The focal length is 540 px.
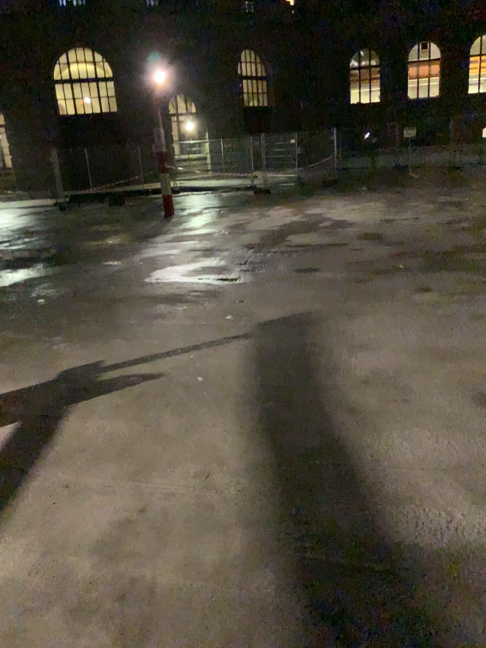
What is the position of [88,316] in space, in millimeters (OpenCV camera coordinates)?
(-1282, -4, 4488)

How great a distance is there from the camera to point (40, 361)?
11.5 feet

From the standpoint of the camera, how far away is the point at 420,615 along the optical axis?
1.48m

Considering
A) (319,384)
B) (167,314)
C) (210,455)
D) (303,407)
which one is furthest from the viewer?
(167,314)

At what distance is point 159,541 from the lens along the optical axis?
1831mm

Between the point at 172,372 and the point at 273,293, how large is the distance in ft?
6.02

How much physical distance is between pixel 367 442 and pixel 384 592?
2.54 feet

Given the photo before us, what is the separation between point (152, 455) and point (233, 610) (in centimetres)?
91

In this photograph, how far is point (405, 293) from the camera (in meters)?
4.47

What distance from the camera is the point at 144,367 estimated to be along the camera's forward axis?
3.29 m

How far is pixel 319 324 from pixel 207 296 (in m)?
1.39

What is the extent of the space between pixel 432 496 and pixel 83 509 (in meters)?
1.29

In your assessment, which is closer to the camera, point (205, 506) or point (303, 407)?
point (205, 506)

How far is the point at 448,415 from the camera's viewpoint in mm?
2434

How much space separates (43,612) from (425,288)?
3.84 meters

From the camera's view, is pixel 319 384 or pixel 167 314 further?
pixel 167 314

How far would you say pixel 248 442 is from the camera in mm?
2377

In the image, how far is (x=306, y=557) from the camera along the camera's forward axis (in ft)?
5.62

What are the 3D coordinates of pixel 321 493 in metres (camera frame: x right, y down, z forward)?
(0.30, 0.66, 2.00)

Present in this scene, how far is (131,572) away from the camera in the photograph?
172cm

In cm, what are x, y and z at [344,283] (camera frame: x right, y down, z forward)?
(95, -31, 496)

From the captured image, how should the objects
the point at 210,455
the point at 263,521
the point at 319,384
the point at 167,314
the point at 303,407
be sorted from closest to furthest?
the point at 263,521
the point at 210,455
the point at 303,407
the point at 319,384
the point at 167,314
